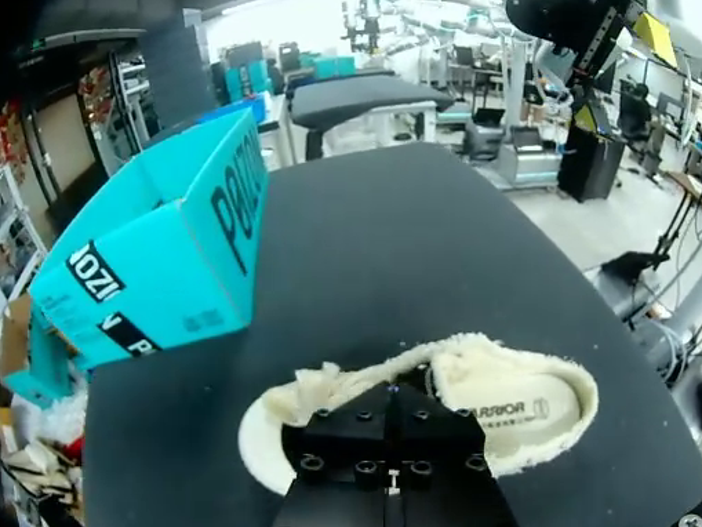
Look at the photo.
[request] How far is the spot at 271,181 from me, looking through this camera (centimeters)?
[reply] Somewhere near 56.5 cm.
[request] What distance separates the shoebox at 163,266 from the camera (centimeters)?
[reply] I'd say 22.4 cm.
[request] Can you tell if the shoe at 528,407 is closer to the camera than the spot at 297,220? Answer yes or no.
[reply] Yes.
